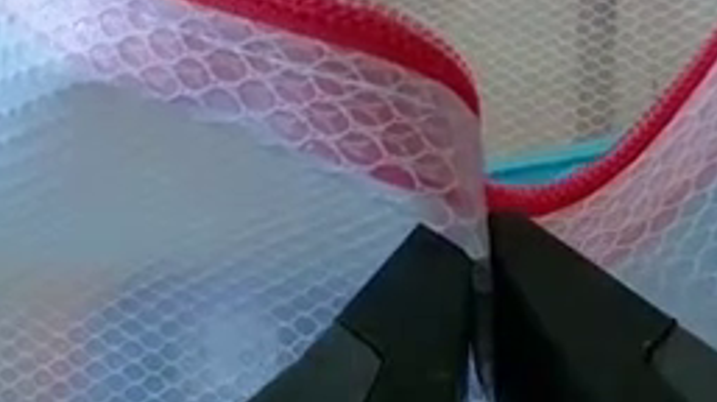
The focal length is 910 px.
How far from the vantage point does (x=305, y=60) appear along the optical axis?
0.387ft

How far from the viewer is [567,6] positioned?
0.233m

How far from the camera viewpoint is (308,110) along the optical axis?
0.119 m

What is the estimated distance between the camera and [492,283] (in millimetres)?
93

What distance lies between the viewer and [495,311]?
93 mm

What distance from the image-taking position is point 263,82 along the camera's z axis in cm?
12.0

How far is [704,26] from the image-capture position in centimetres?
21.4

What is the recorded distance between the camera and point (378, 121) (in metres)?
0.118

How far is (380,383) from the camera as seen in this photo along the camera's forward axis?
0.066m
